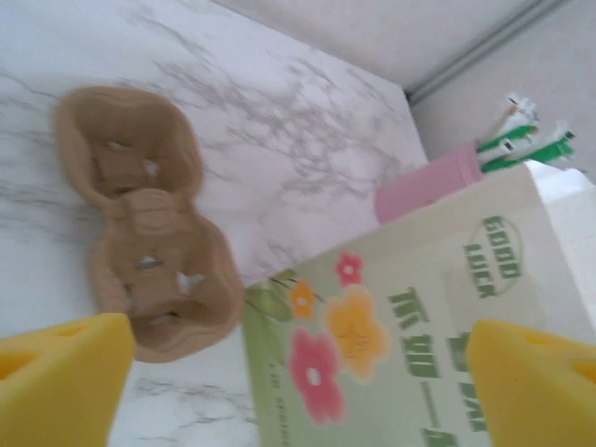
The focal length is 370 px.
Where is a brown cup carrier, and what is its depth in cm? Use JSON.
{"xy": [162, 269], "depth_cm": 30.2}
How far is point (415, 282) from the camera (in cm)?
20.1
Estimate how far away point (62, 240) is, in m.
0.271
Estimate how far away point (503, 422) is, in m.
0.078
